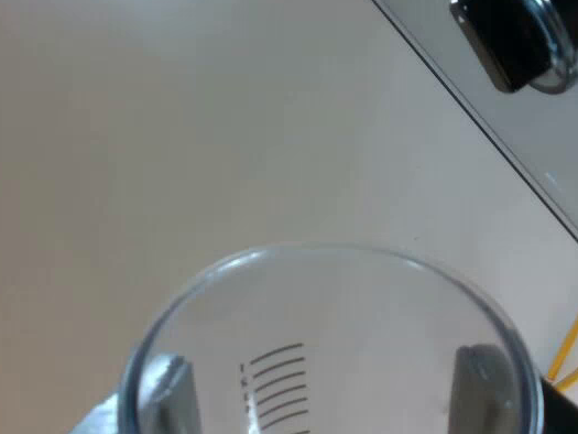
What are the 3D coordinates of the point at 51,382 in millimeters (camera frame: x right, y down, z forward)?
(-261, 182, 739)

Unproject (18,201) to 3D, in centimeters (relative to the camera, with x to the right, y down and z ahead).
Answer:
(-30.3, -1.7, 76.7)

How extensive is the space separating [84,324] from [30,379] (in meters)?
0.081

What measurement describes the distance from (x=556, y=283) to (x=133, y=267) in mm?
496

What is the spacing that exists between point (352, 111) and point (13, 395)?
503 mm

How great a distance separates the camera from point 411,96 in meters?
0.830

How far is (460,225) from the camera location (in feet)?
2.628

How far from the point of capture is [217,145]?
2.596 feet

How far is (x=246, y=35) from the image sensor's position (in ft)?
2.699

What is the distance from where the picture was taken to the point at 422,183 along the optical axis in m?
0.807

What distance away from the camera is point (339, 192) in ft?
2.618

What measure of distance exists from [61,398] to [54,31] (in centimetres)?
41.9

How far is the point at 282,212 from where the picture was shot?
2.584 ft

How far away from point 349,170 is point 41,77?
0.371m

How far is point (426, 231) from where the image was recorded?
799 millimetres

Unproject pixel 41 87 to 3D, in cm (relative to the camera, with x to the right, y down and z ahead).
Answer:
(-28.3, -14.8, 78.9)

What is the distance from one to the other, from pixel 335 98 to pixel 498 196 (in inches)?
9.08

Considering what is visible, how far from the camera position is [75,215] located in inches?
30.24
